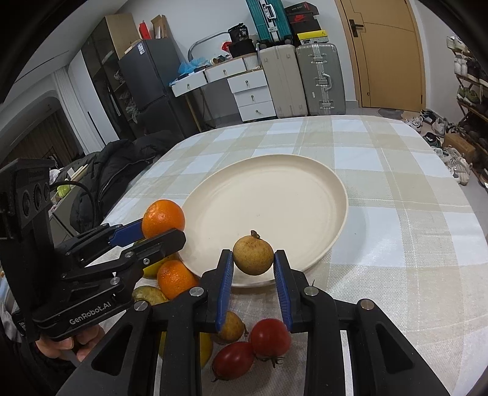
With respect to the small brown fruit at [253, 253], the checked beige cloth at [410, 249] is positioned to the right in the frame.
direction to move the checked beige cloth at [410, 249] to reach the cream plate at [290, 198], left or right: left
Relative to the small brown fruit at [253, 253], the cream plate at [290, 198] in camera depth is farther.
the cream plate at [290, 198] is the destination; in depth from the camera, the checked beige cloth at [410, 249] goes farther
